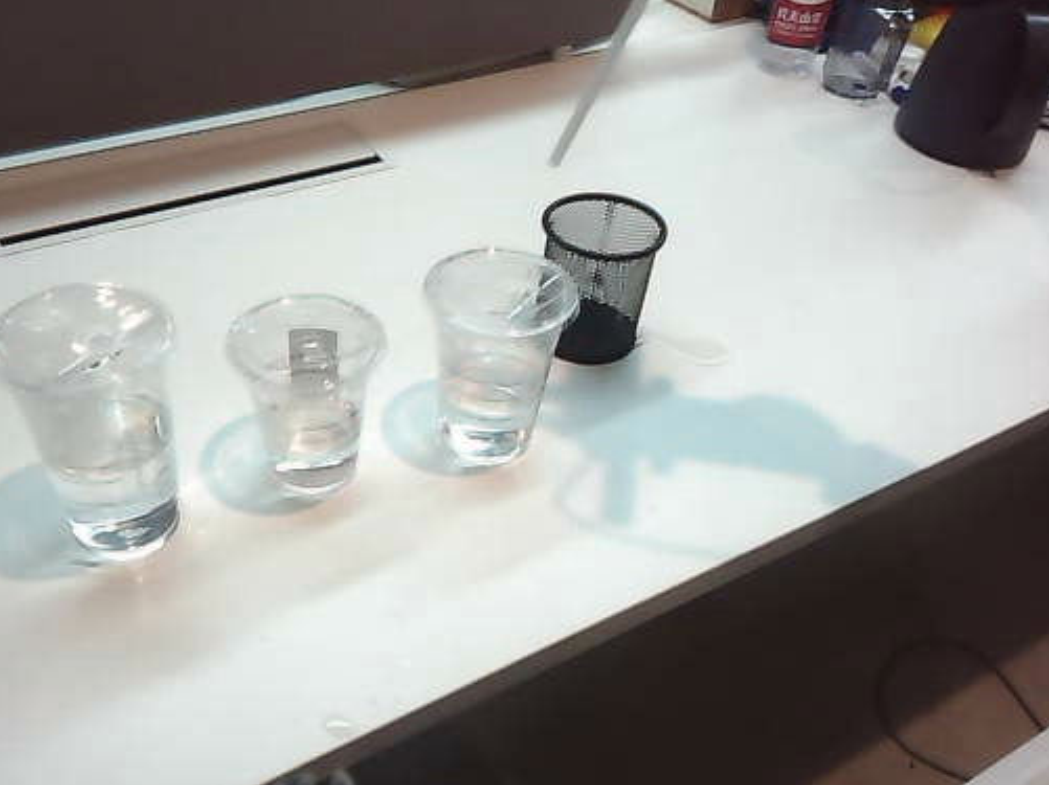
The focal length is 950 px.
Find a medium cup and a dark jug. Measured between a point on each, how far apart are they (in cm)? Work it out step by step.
Medium cup: at (495, 350), depth ≈ 58.2 cm
Dark jug: at (983, 76), depth ≈ 94.4 cm
Gap across the image ≈ 59.7 cm
Depth gap = 94.4 - 58.2 = 36.2 cm
Straight-line distance = √(gap across the image² + depth gap²) = √(59.7² + 36.2²) = 69.8 cm
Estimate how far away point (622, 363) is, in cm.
73.9
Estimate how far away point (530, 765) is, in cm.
120.2
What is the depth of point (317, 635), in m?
0.547
